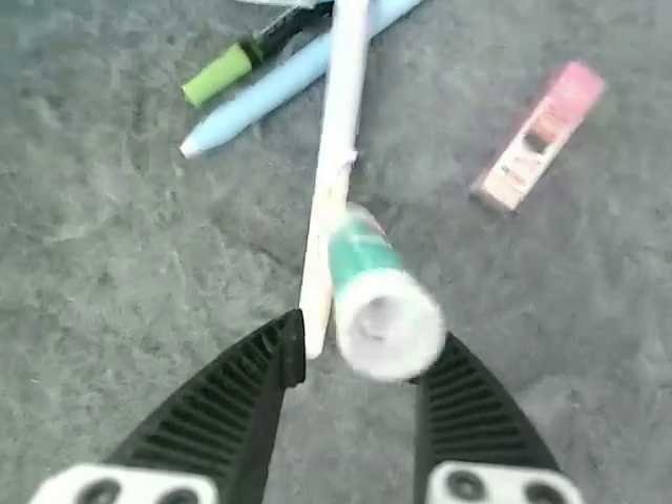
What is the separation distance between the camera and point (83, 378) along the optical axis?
0.605 ft

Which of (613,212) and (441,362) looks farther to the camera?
(613,212)

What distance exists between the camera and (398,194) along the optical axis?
19.2cm

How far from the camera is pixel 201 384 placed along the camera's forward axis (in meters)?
0.098

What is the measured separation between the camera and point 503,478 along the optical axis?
3.01 inches

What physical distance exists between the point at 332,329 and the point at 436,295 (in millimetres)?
45

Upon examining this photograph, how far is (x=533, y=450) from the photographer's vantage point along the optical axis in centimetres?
8.4

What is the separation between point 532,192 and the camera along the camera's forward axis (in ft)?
0.650

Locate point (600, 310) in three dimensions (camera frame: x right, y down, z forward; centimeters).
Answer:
(10.9, 2.5, 20.4)

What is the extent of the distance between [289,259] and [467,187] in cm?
7.9

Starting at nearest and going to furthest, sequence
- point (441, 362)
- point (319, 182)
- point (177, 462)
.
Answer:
point (177, 462), point (441, 362), point (319, 182)

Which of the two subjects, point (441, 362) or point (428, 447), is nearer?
point (428, 447)

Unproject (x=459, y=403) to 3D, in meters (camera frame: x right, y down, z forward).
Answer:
(0.023, 0.031, 0.096)

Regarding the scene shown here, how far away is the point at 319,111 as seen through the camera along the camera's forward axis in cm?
18.8

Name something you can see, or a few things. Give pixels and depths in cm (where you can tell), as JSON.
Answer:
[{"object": "white pen", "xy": [338, 126], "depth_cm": 16.7}, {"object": "green-and-white glue stick", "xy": [378, 295]}, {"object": "pink eraser", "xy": [536, 138], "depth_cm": 18.2}]

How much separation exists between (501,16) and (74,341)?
213mm

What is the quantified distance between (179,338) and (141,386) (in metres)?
0.024

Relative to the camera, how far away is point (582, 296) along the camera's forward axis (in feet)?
0.666
